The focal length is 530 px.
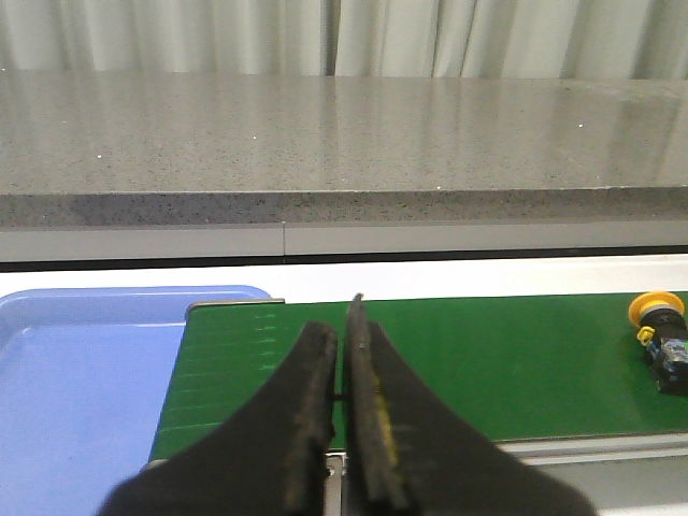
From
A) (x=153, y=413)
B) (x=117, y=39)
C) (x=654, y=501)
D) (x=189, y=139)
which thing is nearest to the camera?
(x=654, y=501)

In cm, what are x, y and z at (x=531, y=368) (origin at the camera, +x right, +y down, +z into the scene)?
(13.2, 9.5, 37.6)

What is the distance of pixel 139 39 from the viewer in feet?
3.557

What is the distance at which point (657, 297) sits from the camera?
415 mm

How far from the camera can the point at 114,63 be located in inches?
42.73

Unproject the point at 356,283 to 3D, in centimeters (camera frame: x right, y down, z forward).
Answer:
(1.3, 5.5, 59.3)

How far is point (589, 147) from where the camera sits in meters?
0.742

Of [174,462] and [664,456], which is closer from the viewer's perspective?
[174,462]

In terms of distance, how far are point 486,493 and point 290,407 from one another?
0.031 meters

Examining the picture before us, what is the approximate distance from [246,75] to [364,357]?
109.2 cm

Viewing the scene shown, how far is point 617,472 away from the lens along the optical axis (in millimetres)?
346

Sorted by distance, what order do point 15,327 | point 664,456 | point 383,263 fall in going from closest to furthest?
point 664,456, point 15,327, point 383,263

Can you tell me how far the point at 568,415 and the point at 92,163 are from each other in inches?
22.48

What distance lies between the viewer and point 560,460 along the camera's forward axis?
1.095ft

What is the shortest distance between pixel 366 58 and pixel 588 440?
3.074 feet

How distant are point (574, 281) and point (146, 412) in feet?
1.519

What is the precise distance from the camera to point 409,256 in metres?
0.638

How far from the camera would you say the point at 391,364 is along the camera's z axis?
9.4 cm

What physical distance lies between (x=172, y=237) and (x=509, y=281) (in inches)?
15.15

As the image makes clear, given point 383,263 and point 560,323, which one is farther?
point 383,263

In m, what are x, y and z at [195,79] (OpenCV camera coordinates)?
(-0.301, -0.311, 1.063)

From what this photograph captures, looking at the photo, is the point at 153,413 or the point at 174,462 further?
the point at 153,413

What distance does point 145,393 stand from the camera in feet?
1.427
